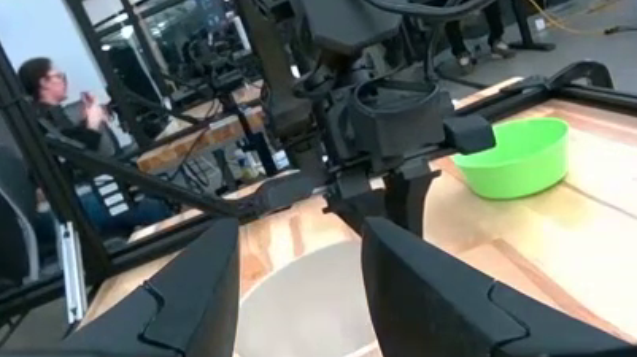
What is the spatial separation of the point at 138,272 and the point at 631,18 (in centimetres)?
412.0

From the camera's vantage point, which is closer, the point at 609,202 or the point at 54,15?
the point at 609,202

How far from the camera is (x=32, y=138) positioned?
27.71 inches

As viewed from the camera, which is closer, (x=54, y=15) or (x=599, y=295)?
(x=599, y=295)

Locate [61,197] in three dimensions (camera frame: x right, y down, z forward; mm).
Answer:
(-382, 29, 732)

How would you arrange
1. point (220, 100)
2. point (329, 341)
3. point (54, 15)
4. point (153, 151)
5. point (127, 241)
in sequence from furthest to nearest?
point (54, 15) → point (220, 100) → point (153, 151) → point (127, 241) → point (329, 341)

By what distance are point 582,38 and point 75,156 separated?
4.113m

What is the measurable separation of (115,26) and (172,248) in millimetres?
2856

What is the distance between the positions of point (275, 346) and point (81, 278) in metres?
0.443

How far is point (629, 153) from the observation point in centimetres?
55.5

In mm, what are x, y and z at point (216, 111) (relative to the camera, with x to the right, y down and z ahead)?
(-375, -244, 1856)

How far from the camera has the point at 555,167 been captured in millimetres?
540

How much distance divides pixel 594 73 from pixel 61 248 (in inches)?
31.50

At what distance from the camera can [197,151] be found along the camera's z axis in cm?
167.9

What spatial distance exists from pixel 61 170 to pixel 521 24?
12.987ft

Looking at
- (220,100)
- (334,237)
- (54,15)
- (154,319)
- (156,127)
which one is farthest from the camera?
(54,15)

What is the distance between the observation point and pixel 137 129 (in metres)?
2.139

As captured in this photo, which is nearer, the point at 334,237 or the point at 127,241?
the point at 334,237

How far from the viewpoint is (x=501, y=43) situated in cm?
408.4

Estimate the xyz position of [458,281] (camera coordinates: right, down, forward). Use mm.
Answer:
(20, 15, 79)

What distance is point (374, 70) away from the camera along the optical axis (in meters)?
0.374

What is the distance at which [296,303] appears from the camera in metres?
0.416

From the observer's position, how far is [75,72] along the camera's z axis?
3.238m
